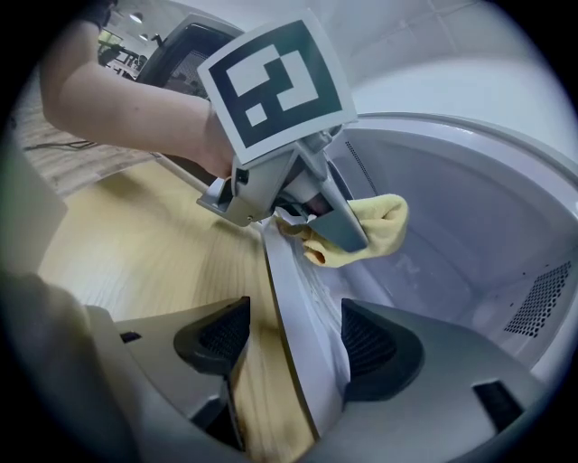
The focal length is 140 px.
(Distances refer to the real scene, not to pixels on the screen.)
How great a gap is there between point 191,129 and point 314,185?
12.3cm

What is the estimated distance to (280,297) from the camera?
5.07 inches

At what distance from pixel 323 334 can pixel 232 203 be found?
141 mm

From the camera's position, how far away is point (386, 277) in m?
0.27

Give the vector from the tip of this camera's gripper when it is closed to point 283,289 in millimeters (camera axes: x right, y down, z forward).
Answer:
(-1, 6, 24)

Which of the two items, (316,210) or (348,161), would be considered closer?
(316,210)

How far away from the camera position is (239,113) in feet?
0.21

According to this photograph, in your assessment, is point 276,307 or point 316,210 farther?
point 276,307

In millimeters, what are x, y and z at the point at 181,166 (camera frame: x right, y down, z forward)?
(-179, -106, 176)

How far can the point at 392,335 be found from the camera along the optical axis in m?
0.03

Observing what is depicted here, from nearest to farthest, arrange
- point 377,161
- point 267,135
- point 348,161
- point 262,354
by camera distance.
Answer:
point 267,135
point 262,354
point 377,161
point 348,161

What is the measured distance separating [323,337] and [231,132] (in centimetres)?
15.7

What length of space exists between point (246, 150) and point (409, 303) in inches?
14.53

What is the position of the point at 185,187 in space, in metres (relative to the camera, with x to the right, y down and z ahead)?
(-0.163, -0.068, 0.175)

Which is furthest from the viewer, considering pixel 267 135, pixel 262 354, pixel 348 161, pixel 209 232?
pixel 348 161

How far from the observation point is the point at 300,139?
7.7cm

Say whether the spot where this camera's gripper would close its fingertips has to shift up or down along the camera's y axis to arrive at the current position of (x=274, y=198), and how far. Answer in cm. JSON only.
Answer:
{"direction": "up", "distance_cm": 7.8}

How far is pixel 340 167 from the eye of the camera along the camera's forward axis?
0.22 m

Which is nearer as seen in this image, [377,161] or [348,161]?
[377,161]

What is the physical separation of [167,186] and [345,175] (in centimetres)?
29.5

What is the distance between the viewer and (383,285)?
27.2 centimetres

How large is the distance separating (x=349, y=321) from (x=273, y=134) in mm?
110

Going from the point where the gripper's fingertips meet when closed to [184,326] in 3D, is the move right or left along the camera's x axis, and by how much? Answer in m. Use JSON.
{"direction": "left", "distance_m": 0.032}

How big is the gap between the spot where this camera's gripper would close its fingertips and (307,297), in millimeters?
23

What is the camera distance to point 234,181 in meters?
0.10

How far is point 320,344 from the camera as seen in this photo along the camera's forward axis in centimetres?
8.1

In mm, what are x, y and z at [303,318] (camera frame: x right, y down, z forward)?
(10, 70, 99)
